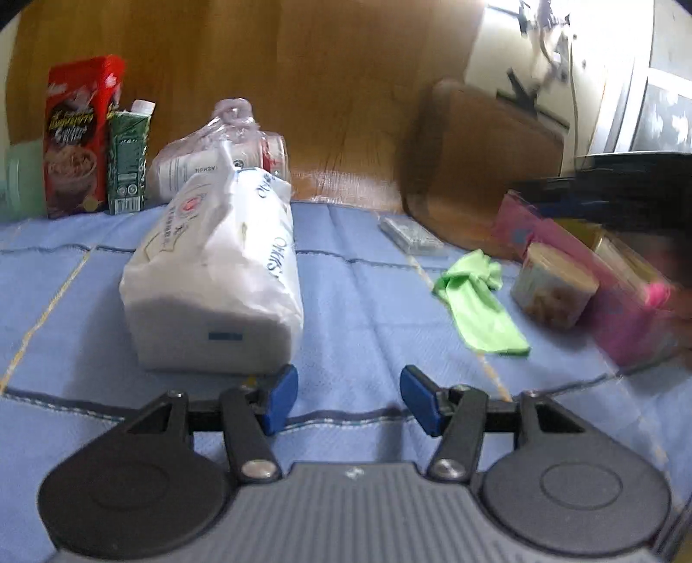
Input: The spot at pixel [296, 46] vs the spot at pixel [565, 132], which is nearer the lens?
Output: the spot at pixel [296, 46]
Input: The spot at pixel [181, 99] vs the spot at pixel [509, 392], which is nearer the lens?
Output: the spot at pixel [509, 392]
Input: The spot at pixel [551, 228] vs the spot at pixel [122, 205], which is nearer the lens?
Output: the spot at pixel [122, 205]
Input: Depth to the spot at pixel [254, 163], please. A rough figure will do.
Output: approximately 317 millimetres
Input: What distance separates the spot at pixel [254, 163] from the spot at pixel [509, 392]? A rough figure will do.
Output: approximately 322 millimetres
Input: Please determine how far apart the spot at pixel [181, 99] and the spot at pixel [565, 132] are. A rough figure will do.
Output: approximately 690 millimetres
Input: What is the true 3D distance from the spot at pixel [296, 46] to the spot at pixel [122, 205]? A rough figure will do.
Output: approximately 291 millimetres
